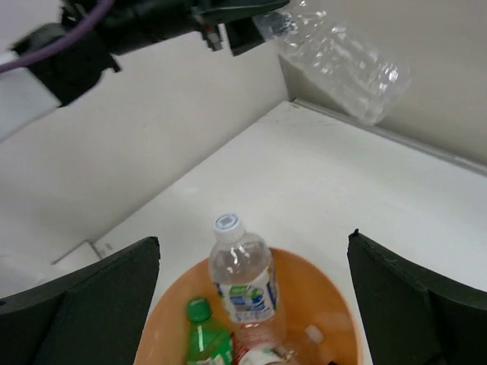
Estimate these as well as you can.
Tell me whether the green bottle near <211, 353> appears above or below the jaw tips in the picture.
below

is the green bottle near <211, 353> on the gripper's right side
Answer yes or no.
no

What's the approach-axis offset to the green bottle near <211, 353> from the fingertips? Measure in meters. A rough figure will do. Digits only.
0.03

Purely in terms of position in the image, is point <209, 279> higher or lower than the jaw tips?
lower

